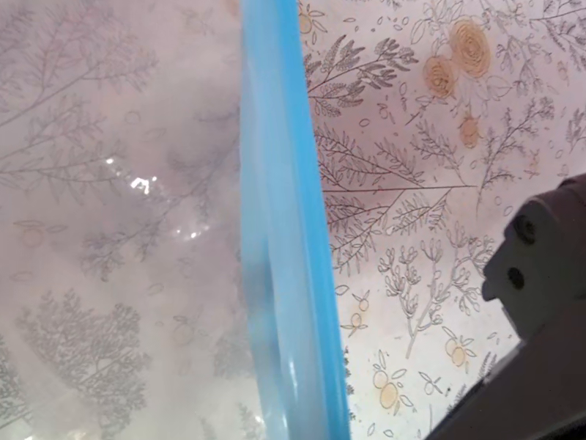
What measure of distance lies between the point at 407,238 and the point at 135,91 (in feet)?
0.555

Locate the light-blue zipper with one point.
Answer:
(276, 122)

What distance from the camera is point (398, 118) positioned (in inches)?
11.64

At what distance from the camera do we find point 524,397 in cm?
10.7

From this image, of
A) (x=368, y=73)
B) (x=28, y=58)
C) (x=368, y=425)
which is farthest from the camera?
(x=368, y=73)

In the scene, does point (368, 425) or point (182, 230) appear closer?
point (182, 230)

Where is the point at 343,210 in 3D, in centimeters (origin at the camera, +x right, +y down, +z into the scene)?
(2.6, -0.5, 26.8)

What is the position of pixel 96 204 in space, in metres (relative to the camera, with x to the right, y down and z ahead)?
(-0.082, -0.006, 0.200)

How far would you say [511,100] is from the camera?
0.357m

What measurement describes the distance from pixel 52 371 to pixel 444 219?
8.97 inches

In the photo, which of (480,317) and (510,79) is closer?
(480,317)

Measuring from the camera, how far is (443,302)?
0.987 feet

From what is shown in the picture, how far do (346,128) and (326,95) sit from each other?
0.068 ft

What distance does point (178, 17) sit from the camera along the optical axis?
0.744 ft

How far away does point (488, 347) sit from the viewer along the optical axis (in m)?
0.318

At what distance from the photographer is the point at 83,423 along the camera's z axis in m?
0.191

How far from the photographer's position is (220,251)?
228 mm

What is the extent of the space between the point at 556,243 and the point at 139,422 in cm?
16.6
